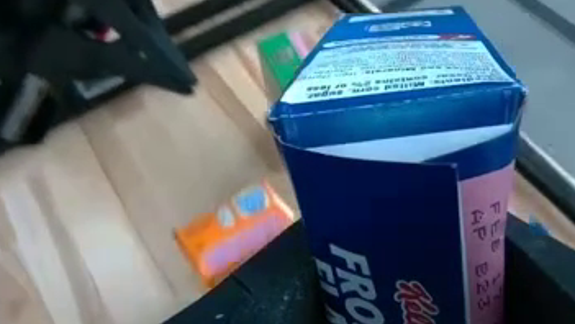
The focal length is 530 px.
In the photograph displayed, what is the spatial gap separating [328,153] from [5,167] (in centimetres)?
62.5

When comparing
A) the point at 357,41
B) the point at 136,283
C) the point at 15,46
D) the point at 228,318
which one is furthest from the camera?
the point at 136,283

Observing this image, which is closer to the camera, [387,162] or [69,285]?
[387,162]

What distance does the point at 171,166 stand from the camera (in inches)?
23.51

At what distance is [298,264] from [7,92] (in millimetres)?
288

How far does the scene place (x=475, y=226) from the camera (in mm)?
76

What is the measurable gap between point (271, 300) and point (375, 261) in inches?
0.75

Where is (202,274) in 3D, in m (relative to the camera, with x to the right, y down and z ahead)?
(-0.051, 0.070, 0.346)

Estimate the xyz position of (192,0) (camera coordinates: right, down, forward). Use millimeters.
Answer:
(-125, -219, 743)

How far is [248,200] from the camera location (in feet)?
1.199

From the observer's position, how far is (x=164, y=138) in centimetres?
62.0

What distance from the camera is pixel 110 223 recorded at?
1.856 ft

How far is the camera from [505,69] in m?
0.080

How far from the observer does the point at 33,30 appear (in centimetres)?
30.2

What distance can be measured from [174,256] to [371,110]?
1.598 ft

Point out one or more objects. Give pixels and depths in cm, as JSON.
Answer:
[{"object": "blue cereal box", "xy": [405, 184], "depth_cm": 7.3}]

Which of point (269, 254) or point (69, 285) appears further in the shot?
point (69, 285)

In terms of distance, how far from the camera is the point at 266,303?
0.069m
